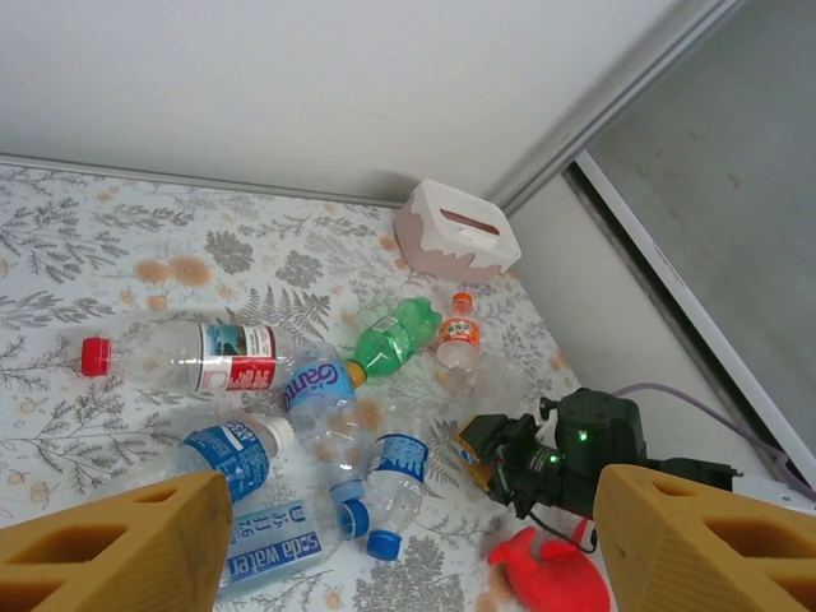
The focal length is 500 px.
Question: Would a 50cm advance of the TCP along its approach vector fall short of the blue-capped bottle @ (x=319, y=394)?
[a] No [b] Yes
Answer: a

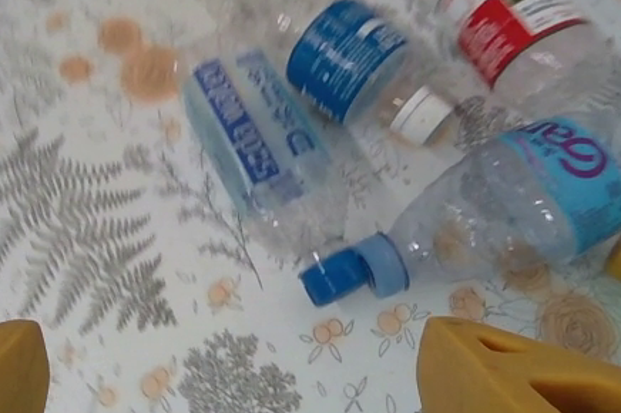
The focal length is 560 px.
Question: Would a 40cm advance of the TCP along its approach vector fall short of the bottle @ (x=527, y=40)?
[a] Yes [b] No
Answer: b

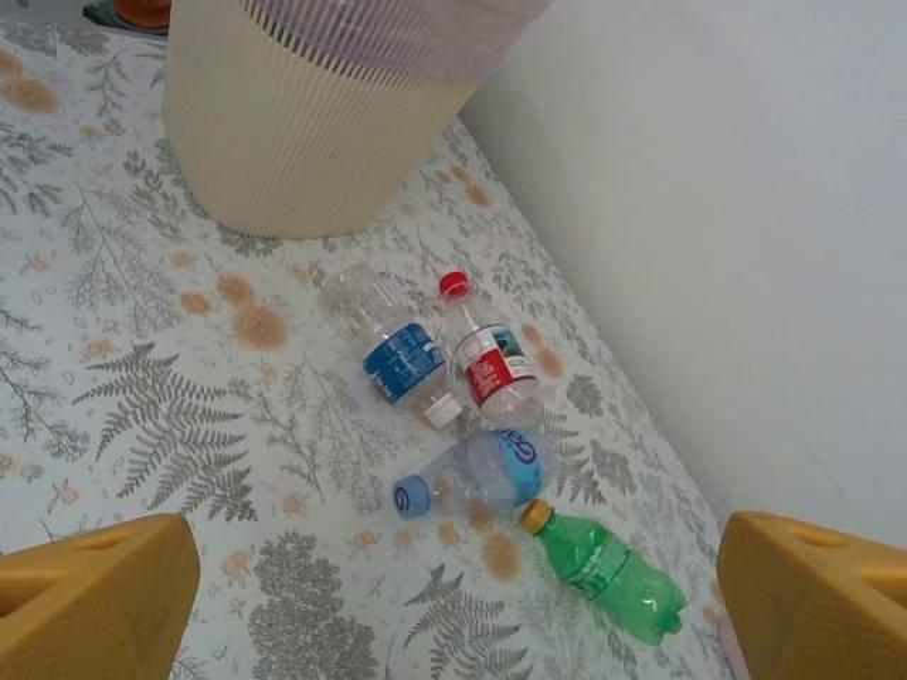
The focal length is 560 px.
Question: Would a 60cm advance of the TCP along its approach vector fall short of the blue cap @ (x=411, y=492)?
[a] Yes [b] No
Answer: b

